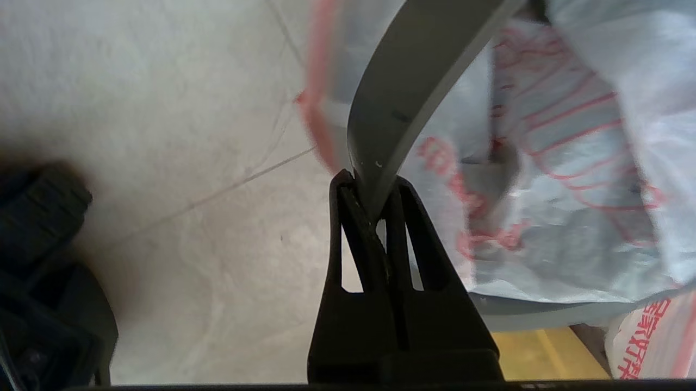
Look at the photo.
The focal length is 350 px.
I need the actual distance from the spot at column 142, row 360 to the spot at column 511, row 353, not the on-screen one. 65.6 centimeters.
What's the camera-distance offset of the spot at column 511, row 353 beyond the spot at column 285, row 36? 24.2 centimeters.
Which is closer to where the photo was taken from, the spot at column 58, row 190 or the spot at column 179, row 307? The spot at column 58, row 190.
Tell me the distance from the viewpoint to the spot at column 193, row 363. 65.9 centimeters.
